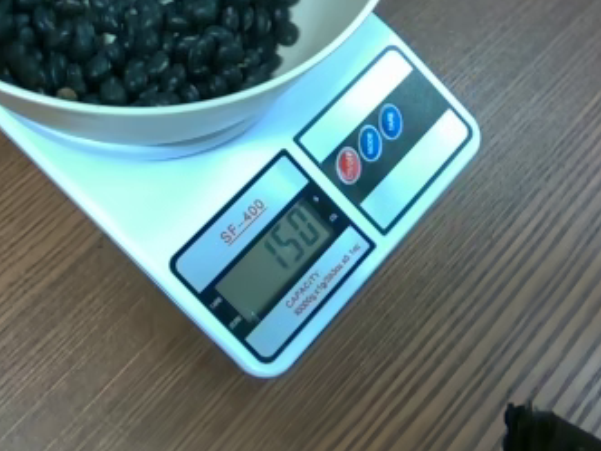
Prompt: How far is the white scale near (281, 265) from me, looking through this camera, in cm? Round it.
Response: 23cm

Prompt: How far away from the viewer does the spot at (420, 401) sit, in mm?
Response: 257mm

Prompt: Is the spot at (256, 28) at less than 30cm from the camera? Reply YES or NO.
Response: YES

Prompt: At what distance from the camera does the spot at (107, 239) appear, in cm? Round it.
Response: 24cm

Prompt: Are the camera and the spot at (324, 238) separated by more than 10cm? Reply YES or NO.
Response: YES

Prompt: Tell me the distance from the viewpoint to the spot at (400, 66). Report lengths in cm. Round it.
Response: 27cm

